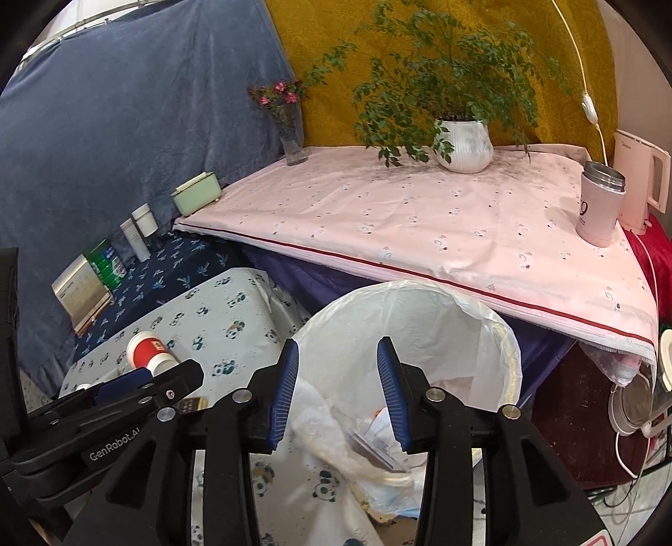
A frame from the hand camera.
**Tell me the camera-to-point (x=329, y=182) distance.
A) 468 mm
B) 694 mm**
B)

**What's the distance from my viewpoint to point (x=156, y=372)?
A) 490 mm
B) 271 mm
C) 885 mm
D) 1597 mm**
B)

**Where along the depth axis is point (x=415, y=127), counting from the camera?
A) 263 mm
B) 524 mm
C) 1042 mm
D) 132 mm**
B)

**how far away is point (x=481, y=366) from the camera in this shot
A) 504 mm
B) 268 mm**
B)

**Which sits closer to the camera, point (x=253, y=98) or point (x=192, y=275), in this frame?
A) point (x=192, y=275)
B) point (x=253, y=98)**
A)

